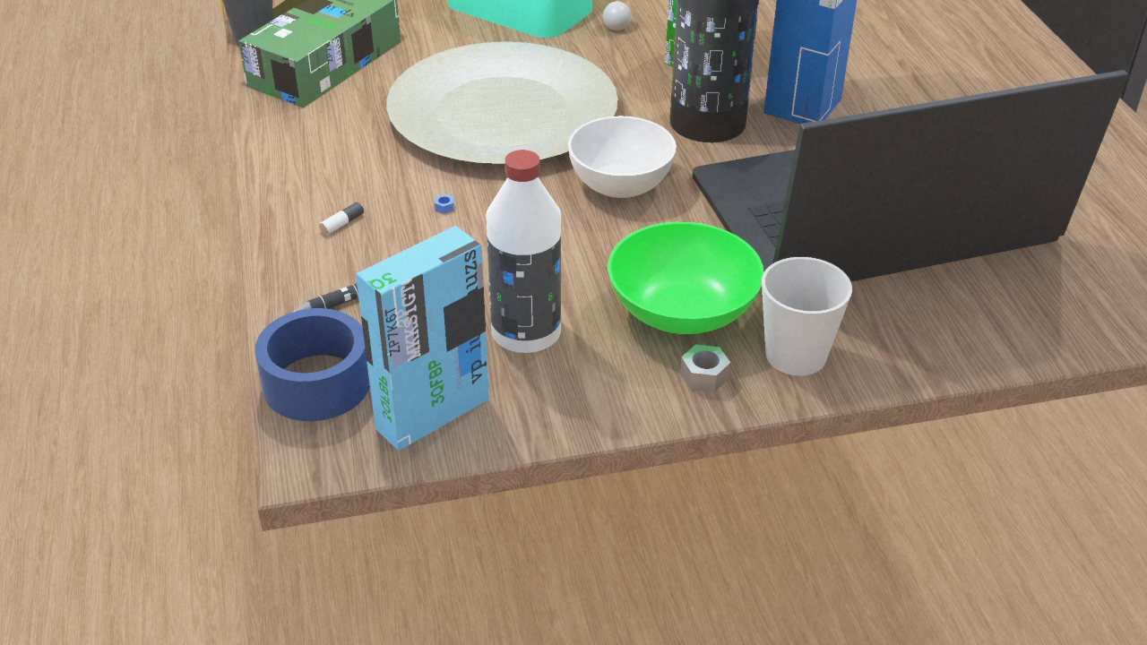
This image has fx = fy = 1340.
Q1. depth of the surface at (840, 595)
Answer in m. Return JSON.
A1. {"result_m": 2.02}

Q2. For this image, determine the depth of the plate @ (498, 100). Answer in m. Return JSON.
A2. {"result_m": 1.58}

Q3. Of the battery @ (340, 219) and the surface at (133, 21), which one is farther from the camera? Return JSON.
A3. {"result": "surface at (133, 21)"}

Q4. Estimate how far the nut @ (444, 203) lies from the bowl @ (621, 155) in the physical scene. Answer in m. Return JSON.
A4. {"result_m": 0.21}

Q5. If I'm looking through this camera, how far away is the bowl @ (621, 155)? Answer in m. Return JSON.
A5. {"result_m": 1.48}

